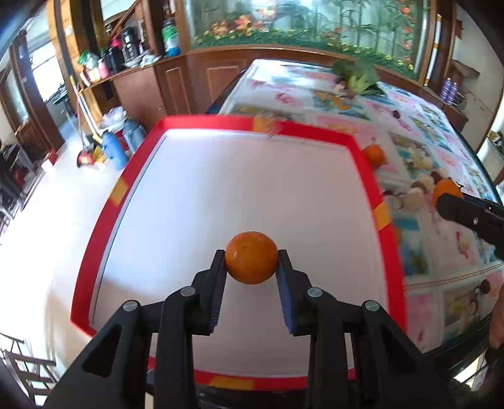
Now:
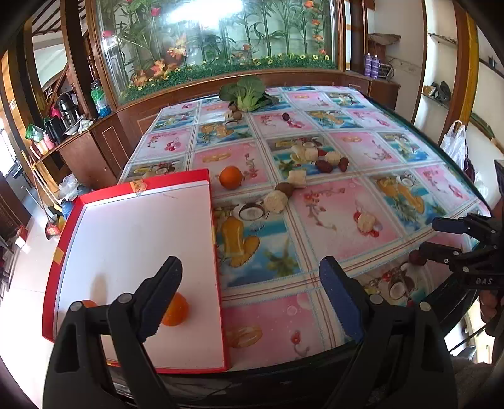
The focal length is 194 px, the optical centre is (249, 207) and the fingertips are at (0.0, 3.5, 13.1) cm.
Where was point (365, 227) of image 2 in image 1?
[462, 247]
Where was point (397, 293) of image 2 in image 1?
[470, 311]
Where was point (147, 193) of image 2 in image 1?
[276, 137]
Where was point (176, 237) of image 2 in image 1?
[318, 203]
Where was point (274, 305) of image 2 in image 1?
[412, 301]
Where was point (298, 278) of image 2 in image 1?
[427, 279]
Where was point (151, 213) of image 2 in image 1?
[279, 162]
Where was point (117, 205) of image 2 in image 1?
[221, 140]
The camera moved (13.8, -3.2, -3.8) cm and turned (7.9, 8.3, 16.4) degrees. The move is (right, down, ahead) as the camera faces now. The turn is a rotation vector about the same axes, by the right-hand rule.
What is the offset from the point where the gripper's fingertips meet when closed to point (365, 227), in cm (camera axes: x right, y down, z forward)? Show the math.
Same point in image 1: (462, 247)
Lens distortion: too large to triangulate
Depth ≈ 21.7 cm
Right of the camera ≈ 14.9 cm
Down from the camera ≈ 2.6 cm
Offset = (right, down, depth) - fingertips = (14.9, 2.6, 21.7) - (0.0, 3.5, 13.1) = (14.9, -0.9, 8.6) cm
Between the fingers? no
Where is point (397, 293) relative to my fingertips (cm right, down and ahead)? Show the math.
Same point in image 1: (470, 311)
Lens distortion: too large to triangulate
Depth ≈ 15.1 cm
Right of the camera ≈ 16.2 cm
Down from the camera ≈ 9.5 cm
Offset = (right, down, depth) - fingertips = (16.2, 9.5, 15.1) - (0.0, 3.5, 13.1) = (16.2, 6.0, 2.0) cm
Between the fingers? no
